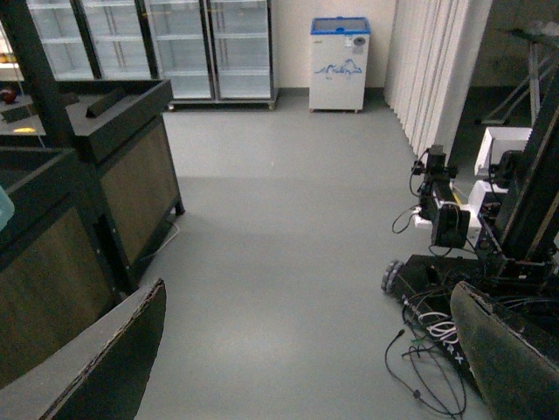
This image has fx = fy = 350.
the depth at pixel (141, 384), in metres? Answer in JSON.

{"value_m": 0.09}

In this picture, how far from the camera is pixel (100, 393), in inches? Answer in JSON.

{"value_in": 3}

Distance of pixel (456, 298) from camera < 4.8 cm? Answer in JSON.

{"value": false}

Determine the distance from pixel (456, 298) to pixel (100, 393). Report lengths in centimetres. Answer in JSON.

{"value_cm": 9}

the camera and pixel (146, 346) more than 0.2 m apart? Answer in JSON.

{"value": false}

